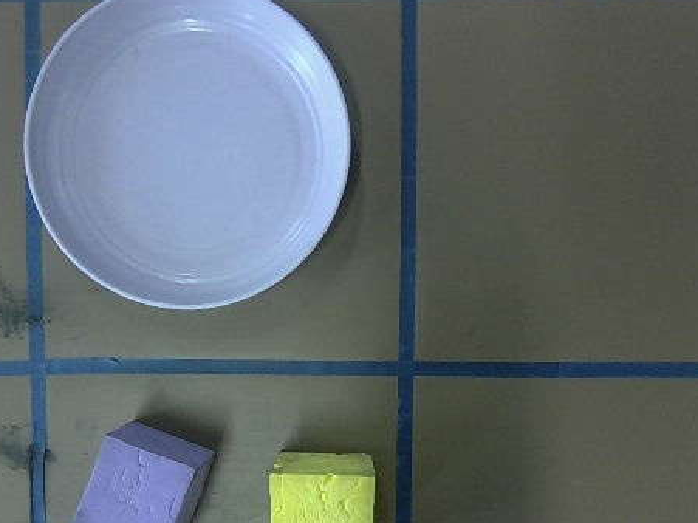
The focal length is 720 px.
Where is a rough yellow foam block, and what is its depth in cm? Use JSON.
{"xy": [321, 492], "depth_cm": 40.9}
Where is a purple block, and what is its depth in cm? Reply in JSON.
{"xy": [149, 474], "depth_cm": 41.1}
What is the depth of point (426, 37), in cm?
45.2
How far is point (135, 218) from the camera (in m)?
0.457
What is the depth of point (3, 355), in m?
0.470
